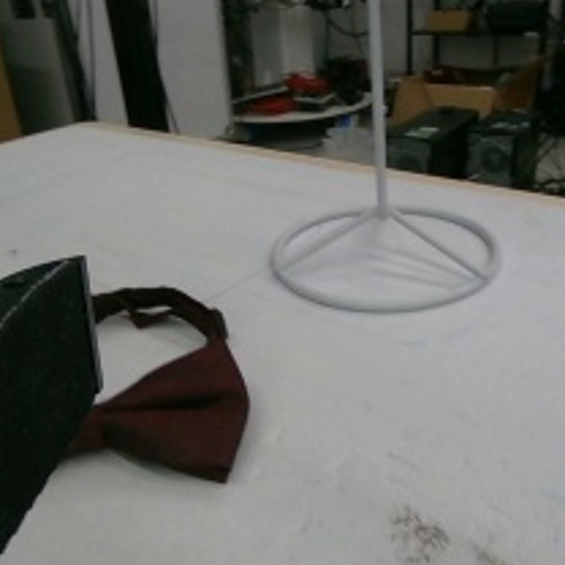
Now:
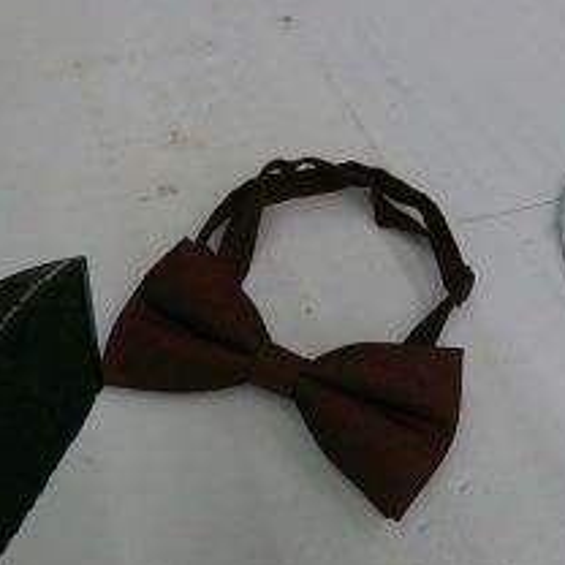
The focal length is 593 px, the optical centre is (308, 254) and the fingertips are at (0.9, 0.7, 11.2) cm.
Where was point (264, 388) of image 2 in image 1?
[81, 454]
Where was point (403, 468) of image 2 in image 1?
[216, 434]
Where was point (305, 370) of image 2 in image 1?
[107, 410]
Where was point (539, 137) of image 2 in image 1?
[239, 240]
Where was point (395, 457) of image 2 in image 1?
[206, 430]
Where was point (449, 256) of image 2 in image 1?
[197, 312]
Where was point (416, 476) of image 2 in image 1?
[230, 434]
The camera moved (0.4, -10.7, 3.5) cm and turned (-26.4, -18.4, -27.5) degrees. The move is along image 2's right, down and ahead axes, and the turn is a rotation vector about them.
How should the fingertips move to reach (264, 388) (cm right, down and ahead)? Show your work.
Same point in image 1: (81, 454)
Lens distortion: small
Corrected for the turn = (81, 454) rotated by (26.4, 18.4, 27.5) degrees = (282, 104)
Shift in y = 104 - 388 = -284 px
Pixels from centre = 104 - 254 = -150 px
Depth = (focal length * move down - pixels from centre * move ahead) / shift = (593 * (-10.7) - (-150) * 3.5) / (-284) = (-6345.1 - (-525)) / (-284) = -5820.1 / (-284) = 20.5 cm
Right of the camera = (x - centre x) * depth / focal length = (264 - 308) * 20.5 / 593 = -1.5 cm
Down from the camera = (y - centre y) * depth / focal length = (388 - 254) * 20.5 / 593 = 4.6 cm
Offset = (right, down, depth) - fingertips = (-1.5, 4.6, 20.5) - (0.9, 0.7, 11.2) = (-2.4, 3.9, 9.3) cm
Between the fingers? no
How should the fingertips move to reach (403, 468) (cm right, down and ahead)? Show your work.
Same point in image 1: (216, 434)
Lens distortion: small
Corrected for the turn = (216, 434) rotated by (26.4, 18.4, 27.5) degrees = (398, 147)
Shift in y = 147 - 468 = -321 px
Pixels from centre = 147 - 254 = -107 px
Depth = (focal length * move down - pixels from centre * move ahead) / shift = (593 * (-10.7) - (-107) * 3.5) / (-321) = (-6345.1 - (-374.5)) / (-321) = -5970.6 / (-321) = 18.6 cm
Right of the camera = (x - centre x) * depth / focal length = (403 - 308) * 18.6 / 593 = 3.0 cm
Down from the camera = (y - centre y) * depth / focal length = (468 - 254) * 18.6 / 593 = 6.7 cm
Offset = (right, down, depth) - fingertips = (3.0, 6.7, 18.6) - (0.9, 0.7, 11.2) = (2.1, 6.0, 7.4) cm
Between the fingers? no
